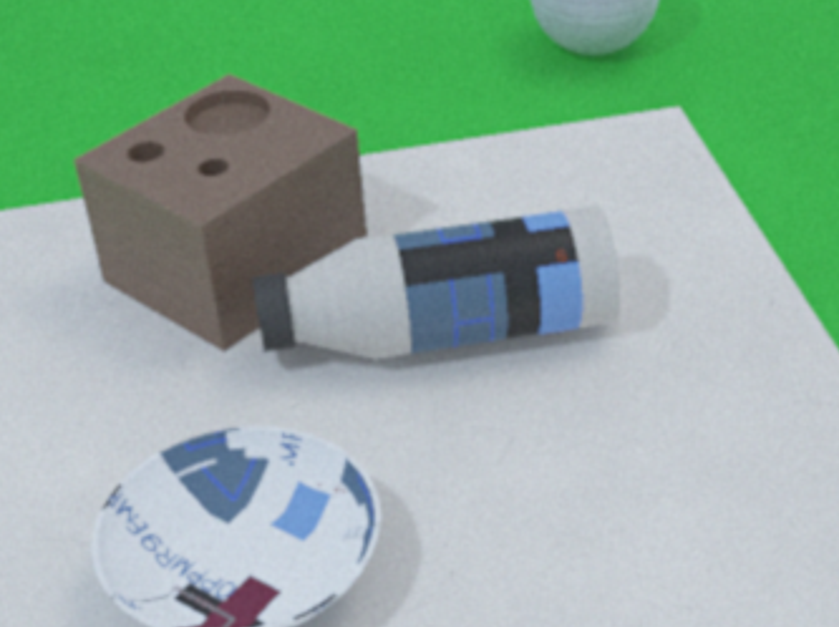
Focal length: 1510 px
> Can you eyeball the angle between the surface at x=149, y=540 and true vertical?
49°.
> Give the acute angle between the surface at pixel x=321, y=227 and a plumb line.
0°.
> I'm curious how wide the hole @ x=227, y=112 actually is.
1.4 in.
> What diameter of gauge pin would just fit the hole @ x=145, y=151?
0.6 in.
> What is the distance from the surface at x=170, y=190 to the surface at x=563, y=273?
6.2 in.
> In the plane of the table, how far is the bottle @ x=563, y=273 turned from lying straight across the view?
9°.
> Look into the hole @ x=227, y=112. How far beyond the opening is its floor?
0.3 in.
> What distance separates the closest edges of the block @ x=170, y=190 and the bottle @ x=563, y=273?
0.2 in.
